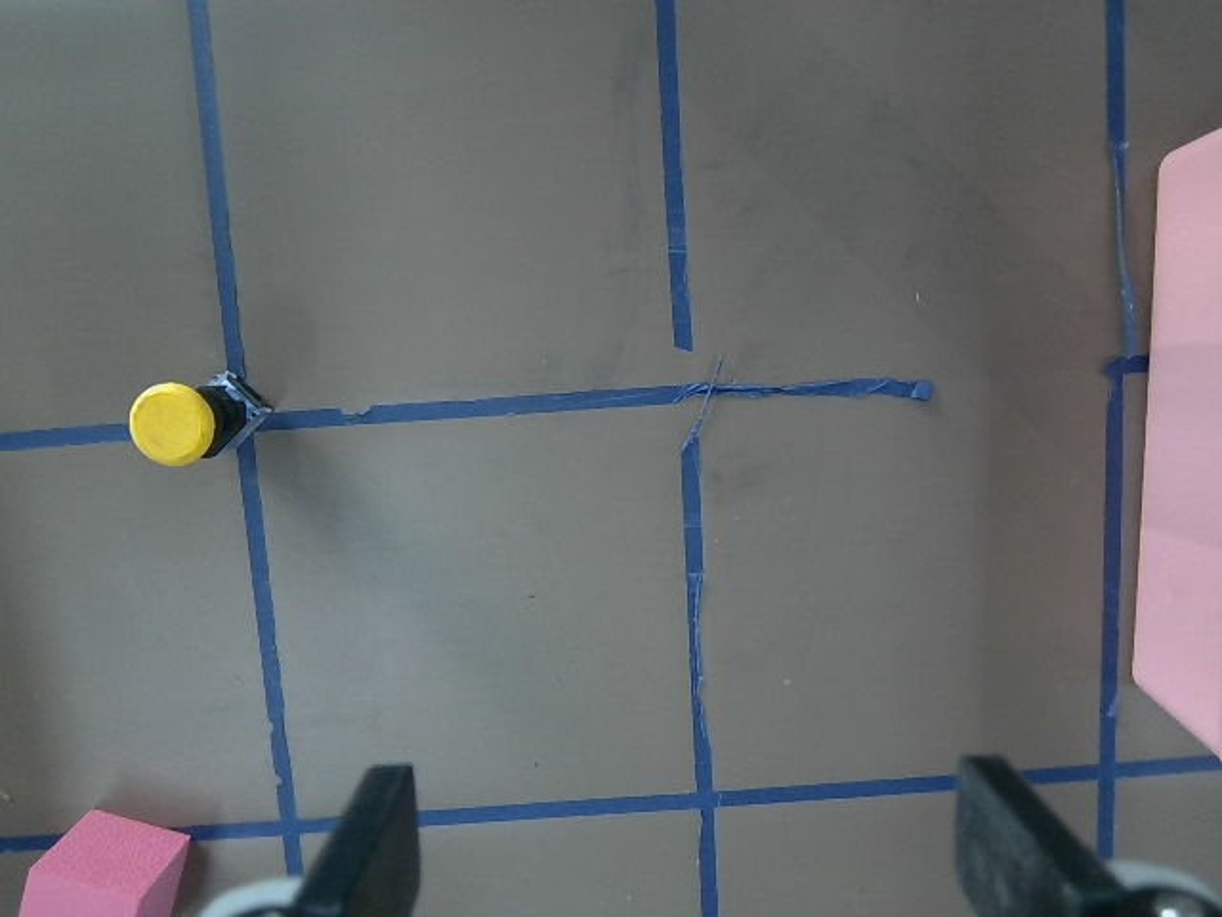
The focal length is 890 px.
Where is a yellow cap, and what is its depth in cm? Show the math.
Position in the image: (172, 421)
Endpoints: (130, 424), (214, 424)
Size in the image = 214 - 130 = 84 px
Real size ≈ 3.8 cm
Depth = focal length * real size / size in the image = 890 * 3.8 / 84 = 40.3 cm
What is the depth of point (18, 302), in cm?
47.1
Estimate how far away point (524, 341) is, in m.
0.48
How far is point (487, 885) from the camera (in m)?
0.52
